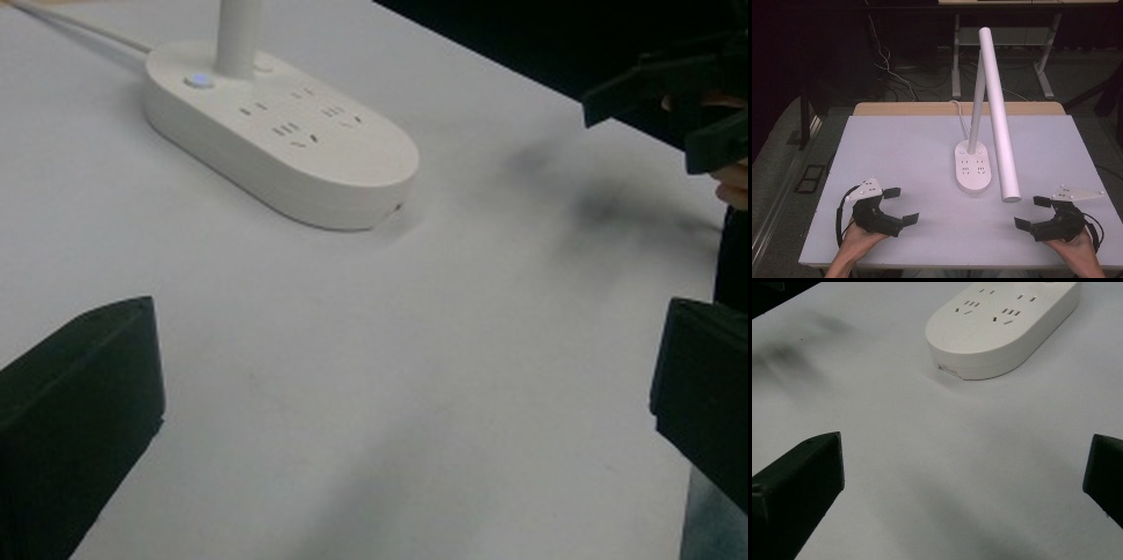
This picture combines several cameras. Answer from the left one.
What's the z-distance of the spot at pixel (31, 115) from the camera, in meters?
~0.269 m
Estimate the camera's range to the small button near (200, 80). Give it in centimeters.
~28.2 cm
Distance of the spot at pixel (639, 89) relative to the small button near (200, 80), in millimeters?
~281 mm
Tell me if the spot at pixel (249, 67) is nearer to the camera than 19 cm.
No
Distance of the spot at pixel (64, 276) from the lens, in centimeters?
~20.2 cm
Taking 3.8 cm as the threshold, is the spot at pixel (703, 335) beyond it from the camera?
Yes
